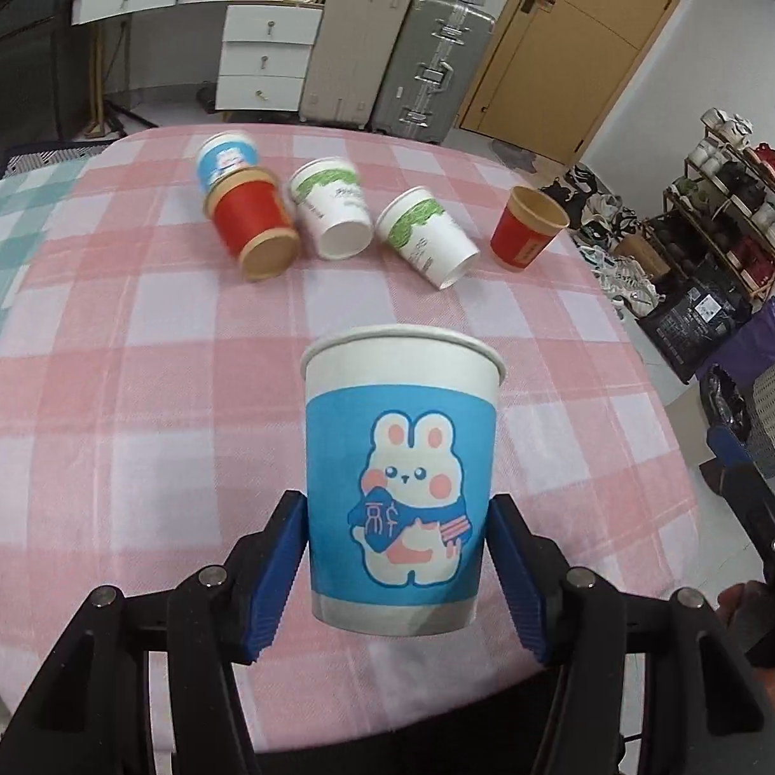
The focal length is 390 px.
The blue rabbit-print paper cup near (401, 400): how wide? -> 5.2 cm
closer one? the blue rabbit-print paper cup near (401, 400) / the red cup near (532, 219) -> The blue rabbit-print paper cup
